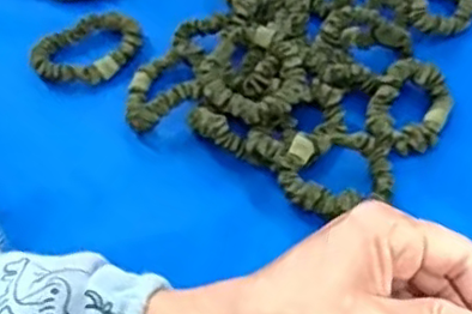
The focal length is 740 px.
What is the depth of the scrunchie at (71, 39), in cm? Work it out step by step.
Endpoints: (39, 78), (140, 27)
Real size: about 8.1 cm
Size in the image = sqrt((140 - 39)^2 + (78 - 27)^2) = 113 px
Depth = focal length * real size / size in the image = 740 * 8.1 / 113 = 53.0 cm
